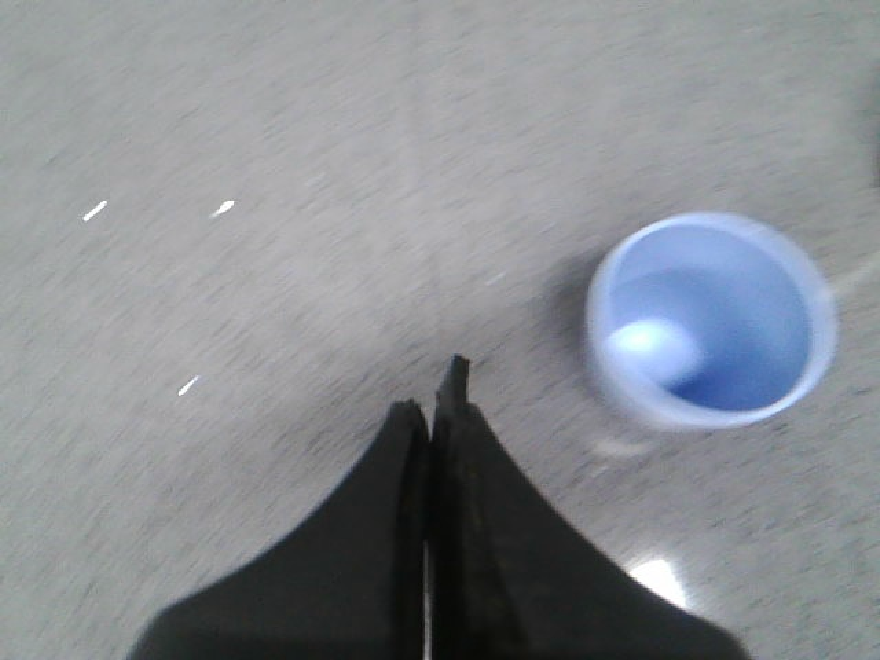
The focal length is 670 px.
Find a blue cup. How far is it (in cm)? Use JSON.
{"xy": [711, 321], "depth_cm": 30.6}
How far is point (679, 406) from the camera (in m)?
0.239
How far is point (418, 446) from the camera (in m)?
0.109
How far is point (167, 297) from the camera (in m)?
0.378
